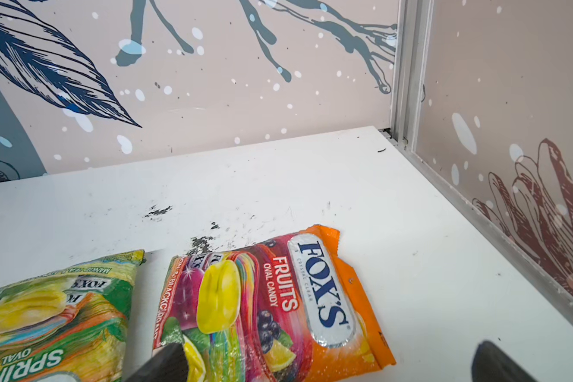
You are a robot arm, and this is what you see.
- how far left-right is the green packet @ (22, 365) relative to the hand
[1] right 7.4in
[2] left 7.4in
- 2
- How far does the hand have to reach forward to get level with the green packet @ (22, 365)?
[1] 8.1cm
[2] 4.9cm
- 2
